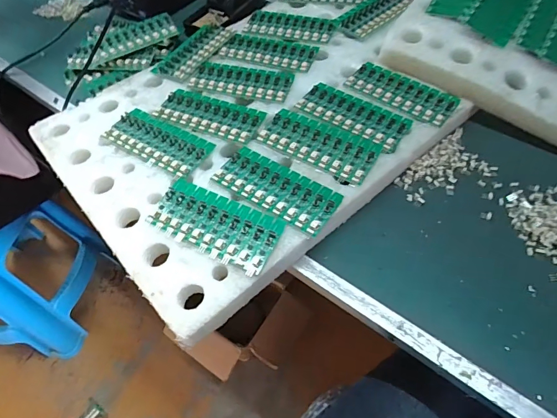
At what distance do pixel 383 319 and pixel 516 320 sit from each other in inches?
4.84

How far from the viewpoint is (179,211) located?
413 millimetres

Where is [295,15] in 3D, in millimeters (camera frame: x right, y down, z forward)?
(26, -306, 613)

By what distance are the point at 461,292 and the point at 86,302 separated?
1140 mm

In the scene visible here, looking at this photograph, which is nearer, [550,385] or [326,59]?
[550,385]

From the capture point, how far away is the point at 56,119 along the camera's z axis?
0.516 metres

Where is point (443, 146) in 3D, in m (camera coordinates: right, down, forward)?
(0.207, -0.079, 0.484)

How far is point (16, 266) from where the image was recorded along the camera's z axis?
51.04 inches

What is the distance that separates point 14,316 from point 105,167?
77.0 centimetres

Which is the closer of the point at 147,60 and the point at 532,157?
the point at 532,157

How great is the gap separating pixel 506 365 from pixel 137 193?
0.405 metres

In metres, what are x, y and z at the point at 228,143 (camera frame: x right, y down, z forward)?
(-0.060, -0.079, 0.469)

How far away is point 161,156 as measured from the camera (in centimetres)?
45.5

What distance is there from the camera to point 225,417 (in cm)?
99.5

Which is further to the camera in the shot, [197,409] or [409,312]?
[197,409]

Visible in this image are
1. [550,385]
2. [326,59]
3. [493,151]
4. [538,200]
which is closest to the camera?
[550,385]

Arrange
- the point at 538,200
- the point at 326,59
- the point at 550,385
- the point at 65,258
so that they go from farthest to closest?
the point at 65,258, the point at 326,59, the point at 538,200, the point at 550,385

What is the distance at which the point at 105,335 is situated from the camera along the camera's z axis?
3.733ft

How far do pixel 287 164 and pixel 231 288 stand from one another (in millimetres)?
160

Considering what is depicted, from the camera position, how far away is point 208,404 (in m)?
1.020

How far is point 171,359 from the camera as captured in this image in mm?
1085

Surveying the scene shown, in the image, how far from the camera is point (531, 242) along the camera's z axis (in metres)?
0.406

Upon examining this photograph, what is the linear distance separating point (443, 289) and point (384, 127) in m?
0.201
